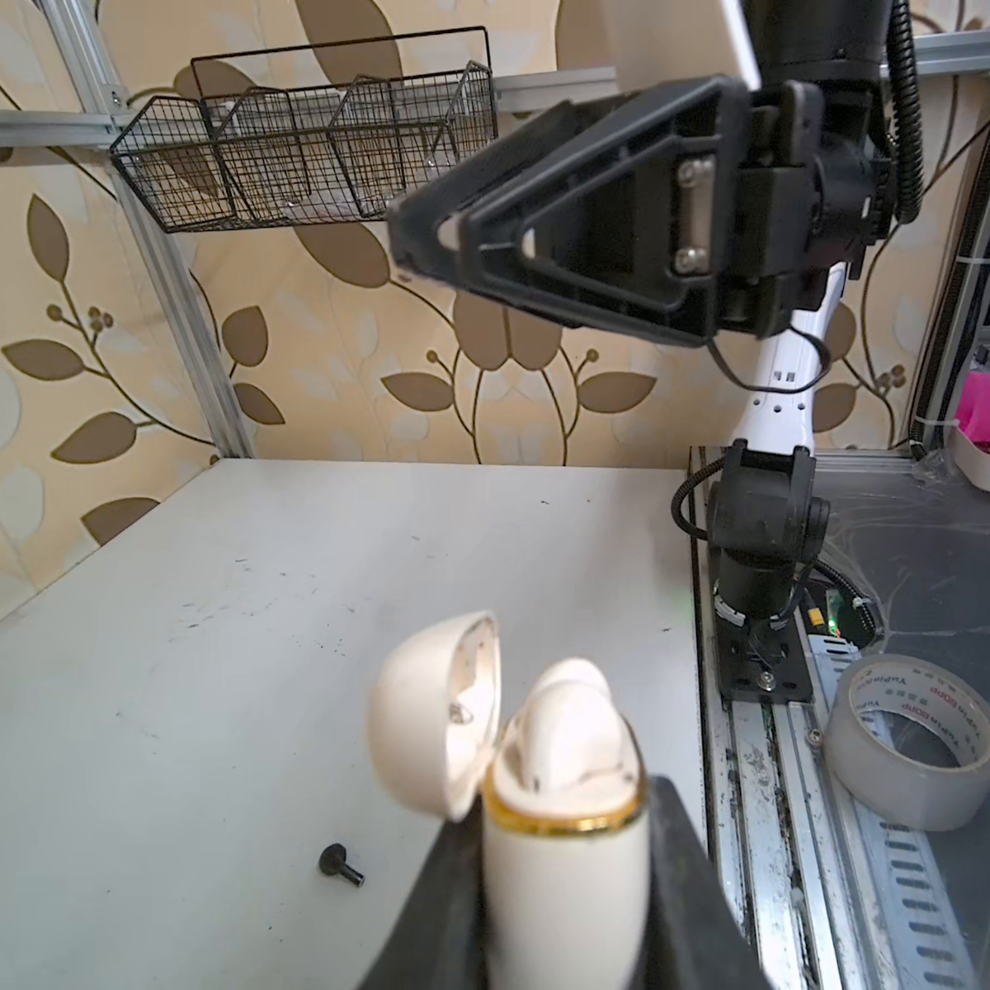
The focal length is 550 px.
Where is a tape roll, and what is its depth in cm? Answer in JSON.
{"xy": [924, 795], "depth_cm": 33.1}
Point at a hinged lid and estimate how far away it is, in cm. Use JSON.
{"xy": [434, 695], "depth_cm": 7.1}
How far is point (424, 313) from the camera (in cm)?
76.0
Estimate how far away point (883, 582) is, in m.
0.530
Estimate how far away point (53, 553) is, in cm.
64.5
